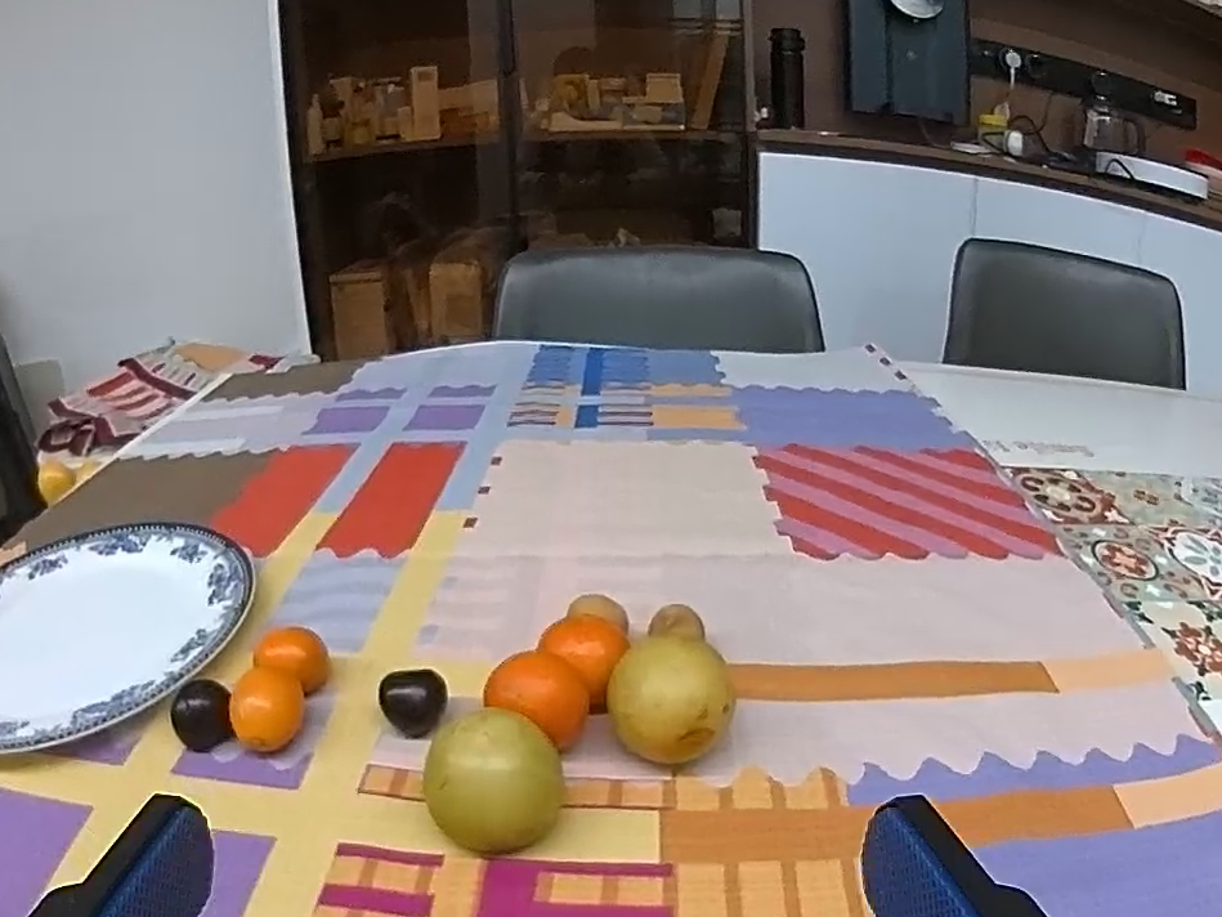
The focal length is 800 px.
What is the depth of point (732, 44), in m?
1.14
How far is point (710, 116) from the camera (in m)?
1.21
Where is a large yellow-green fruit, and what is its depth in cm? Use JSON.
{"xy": [493, 768], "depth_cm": 25.2}
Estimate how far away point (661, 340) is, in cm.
85.1
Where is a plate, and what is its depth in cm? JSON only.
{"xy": [92, 629], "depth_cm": 39.0}
